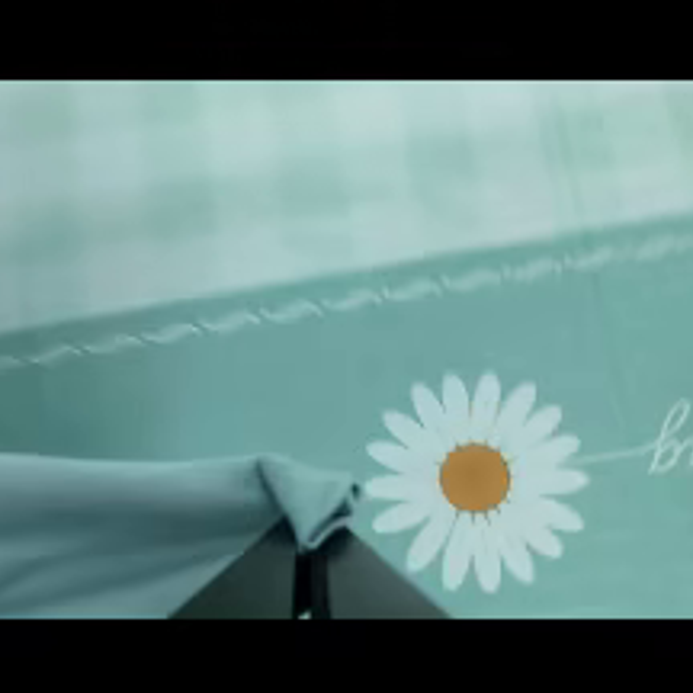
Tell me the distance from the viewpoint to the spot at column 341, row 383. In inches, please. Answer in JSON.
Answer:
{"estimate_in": 17.8}
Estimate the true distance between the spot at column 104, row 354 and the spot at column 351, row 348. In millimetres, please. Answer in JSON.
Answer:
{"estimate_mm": 157}
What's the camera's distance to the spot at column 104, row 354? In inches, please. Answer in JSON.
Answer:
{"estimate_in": 18.2}
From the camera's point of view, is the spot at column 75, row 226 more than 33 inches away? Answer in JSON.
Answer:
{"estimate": false}
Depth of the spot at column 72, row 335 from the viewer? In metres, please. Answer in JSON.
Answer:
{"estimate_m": 0.465}
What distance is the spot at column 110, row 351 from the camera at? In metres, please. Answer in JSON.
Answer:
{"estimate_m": 0.461}
